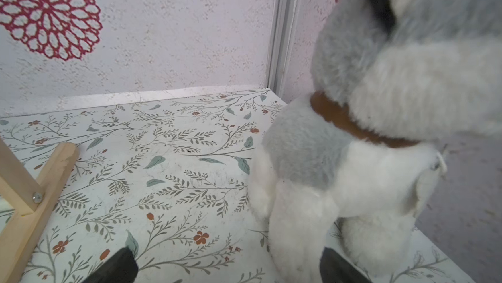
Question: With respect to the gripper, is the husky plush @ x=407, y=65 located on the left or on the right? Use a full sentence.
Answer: The side of the gripper that the husky plush @ x=407, y=65 is on is the right.

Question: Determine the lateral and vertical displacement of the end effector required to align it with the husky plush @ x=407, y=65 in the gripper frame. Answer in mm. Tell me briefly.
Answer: Shift 80 millimeters to the right and 81 millimeters up.

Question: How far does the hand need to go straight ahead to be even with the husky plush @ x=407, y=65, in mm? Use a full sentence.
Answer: In the gripper's forward direction, the gap from the tips to the husky plush @ x=407, y=65 measures 31 millimeters.

